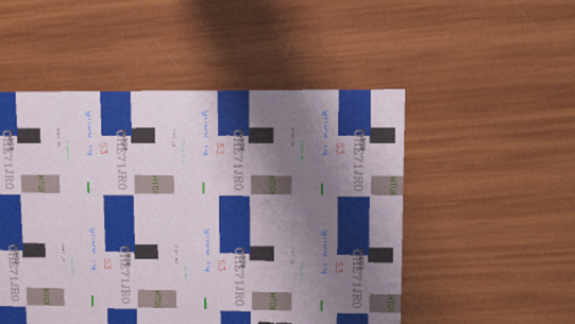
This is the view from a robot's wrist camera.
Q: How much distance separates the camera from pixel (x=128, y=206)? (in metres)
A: 0.266 metres
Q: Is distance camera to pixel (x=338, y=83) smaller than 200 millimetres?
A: no
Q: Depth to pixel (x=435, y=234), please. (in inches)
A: 10.0 inches
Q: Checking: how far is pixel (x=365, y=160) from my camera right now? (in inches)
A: 10.0 inches
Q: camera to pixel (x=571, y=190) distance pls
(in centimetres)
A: 24.8 centimetres
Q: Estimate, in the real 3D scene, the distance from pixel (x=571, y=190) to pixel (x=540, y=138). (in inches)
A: 1.6 inches
